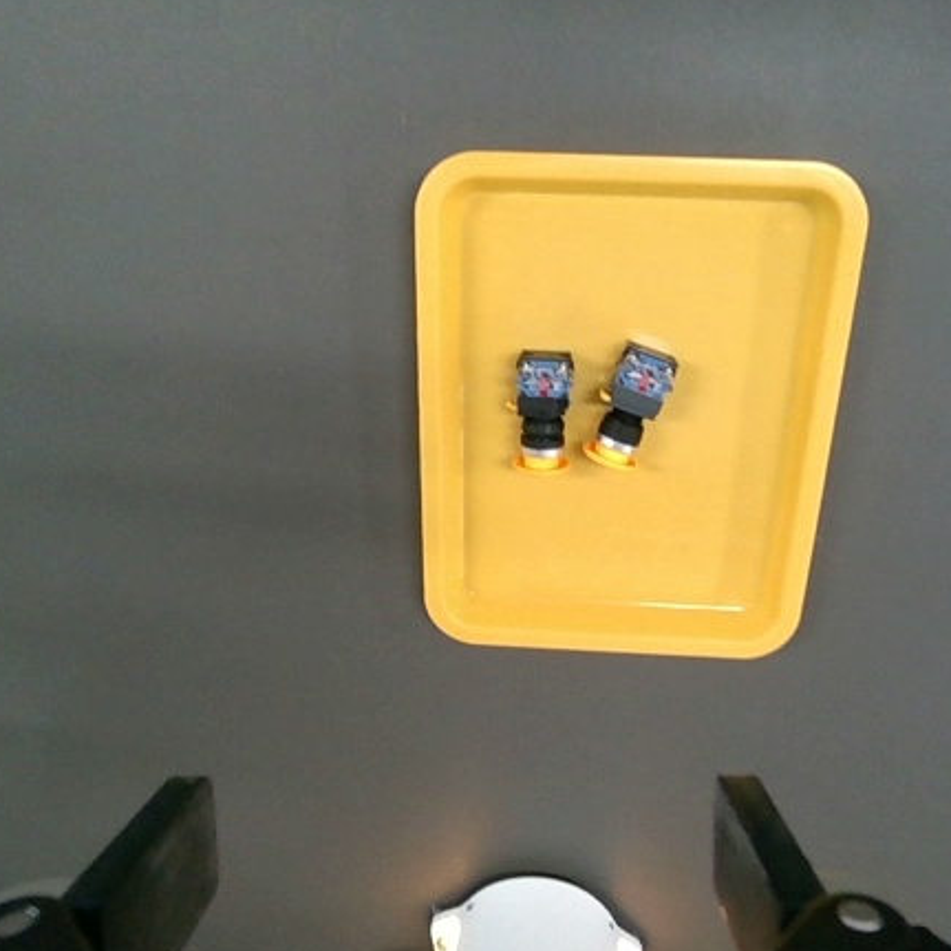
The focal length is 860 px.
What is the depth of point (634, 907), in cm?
75.0
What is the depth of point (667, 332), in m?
0.551
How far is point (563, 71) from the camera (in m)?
0.499
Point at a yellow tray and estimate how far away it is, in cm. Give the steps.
Pixel: (711, 261)
Edge pixels: (627, 649), (642, 157)
Size in pixels = sqrt((642 - 627)^2 + (649 - 157)^2) = 492 px
True size: about 33.1 cm
Depth = focal length * true size / size in pixels = 860 * 33.1 / 492 = 57.9 cm
